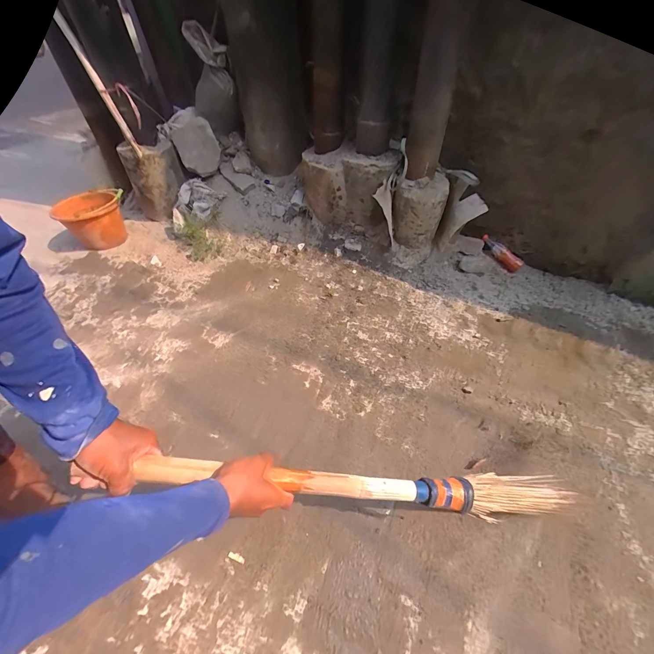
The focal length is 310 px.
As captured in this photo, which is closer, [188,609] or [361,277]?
[188,609]

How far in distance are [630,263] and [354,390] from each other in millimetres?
1201

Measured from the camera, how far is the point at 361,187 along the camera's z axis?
127.6 centimetres

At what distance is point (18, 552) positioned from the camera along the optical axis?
24.9 centimetres

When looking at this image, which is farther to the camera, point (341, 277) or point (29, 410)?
point (341, 277)

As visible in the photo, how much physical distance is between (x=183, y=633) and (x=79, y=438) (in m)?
0.572

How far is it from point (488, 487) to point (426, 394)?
0.415 metres

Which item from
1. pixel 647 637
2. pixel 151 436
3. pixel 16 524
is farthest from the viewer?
pixel 647 637

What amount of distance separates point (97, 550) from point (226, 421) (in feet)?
2.124

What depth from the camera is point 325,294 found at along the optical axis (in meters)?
1.303

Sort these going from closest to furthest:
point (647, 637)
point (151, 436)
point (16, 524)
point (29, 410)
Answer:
point (16, 524) < point (29, 410) < point (151, 436) < point (647, 637)

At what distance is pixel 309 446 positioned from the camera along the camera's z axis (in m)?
0.886

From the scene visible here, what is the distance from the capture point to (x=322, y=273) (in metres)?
1.366

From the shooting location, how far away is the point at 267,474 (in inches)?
17.92

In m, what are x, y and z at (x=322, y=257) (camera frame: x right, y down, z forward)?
(-0.020, -0.326, 1.434)

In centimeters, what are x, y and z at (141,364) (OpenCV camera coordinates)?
(-63.0, 12.8, 103.9)

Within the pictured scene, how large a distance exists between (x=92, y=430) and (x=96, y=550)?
0.127 m

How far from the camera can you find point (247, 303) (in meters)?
1.244

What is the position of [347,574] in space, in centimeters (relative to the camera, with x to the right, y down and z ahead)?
(4.7, 56.1, 69.4)

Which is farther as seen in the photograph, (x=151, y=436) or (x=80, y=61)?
(x=80, y=61)

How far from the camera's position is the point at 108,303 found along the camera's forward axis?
1227 mm

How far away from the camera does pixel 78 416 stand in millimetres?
351

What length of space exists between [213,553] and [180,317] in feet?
2.592
